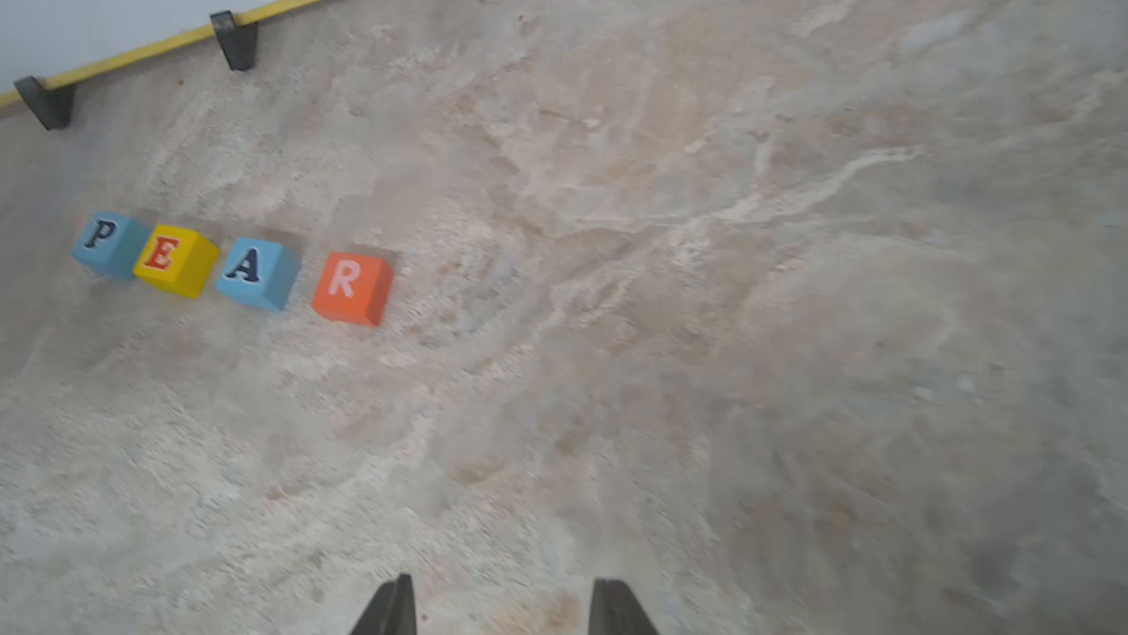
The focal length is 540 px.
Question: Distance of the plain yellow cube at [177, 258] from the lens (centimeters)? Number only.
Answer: 29.5

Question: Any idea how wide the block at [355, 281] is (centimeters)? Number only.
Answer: 3.4

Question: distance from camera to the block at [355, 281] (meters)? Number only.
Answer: 0.271

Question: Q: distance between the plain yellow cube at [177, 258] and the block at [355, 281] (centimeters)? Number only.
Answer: 10.6

